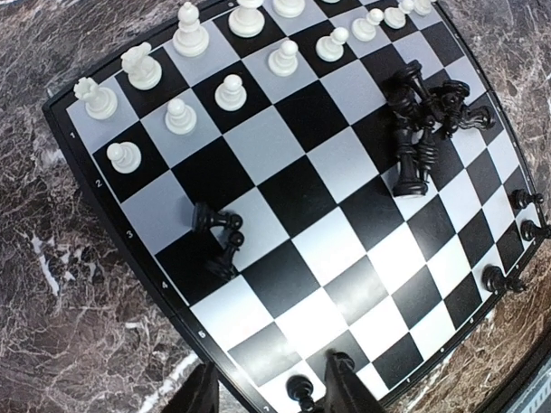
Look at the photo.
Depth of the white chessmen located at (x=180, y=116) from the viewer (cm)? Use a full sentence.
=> The camera is separated from the white chessmen located at (x=180, y=116) by 13.2 centimetres.
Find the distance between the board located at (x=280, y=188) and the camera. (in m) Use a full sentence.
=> The board located at (x=280, y=188) appears at a camera distance of 0.160 metres.
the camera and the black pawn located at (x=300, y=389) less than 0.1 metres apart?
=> No
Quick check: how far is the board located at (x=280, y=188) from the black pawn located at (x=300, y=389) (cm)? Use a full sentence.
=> The board located at (x=280, y=188) and the black pawn located at (x=300, y=389) sit about 11.4 centimetres from each other.
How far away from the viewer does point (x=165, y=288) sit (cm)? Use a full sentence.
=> Point (x=165, y=288) is at a depth of 14.9 centimetres.
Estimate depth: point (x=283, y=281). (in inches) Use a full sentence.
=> From the viewpoint of this photo, point (x=283, y=281) is 6.3 inches away.
